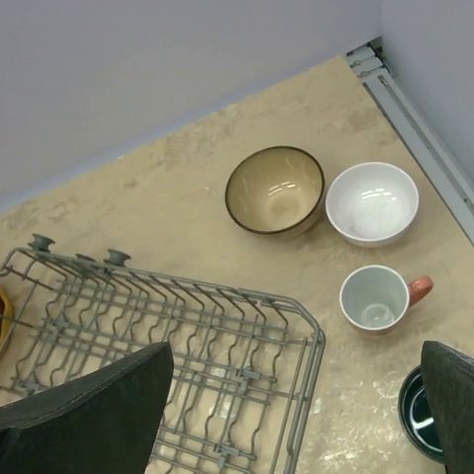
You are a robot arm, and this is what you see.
is the small bowl near (371, 195) left of the jaws no
How far in front of the tool tip does the small bowl near (371, 195) sit along the gripper's axis, ignoring sideways offset? roughly 36.6 centimetres
